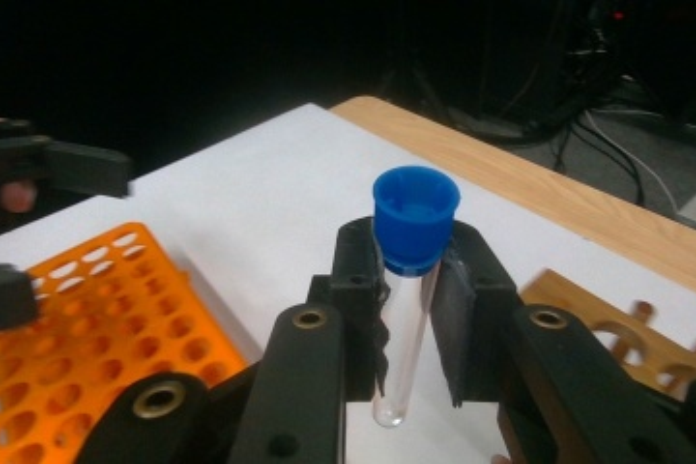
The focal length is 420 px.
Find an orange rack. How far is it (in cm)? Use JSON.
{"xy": [126, 325], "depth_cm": 26.3}
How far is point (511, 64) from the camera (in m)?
1.401
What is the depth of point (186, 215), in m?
0.421
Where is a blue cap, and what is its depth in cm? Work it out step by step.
Pixel: (416, 194)
Edge pixels: (416, 167), (416, 275)
Size in the image = 275 − 167 = 108 px
True size ≈ 2.0 cm
Depth = focal length × true size / size in the image = 420 × 2.0 / 108 = 7.8 cm
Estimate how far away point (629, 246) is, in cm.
36.4
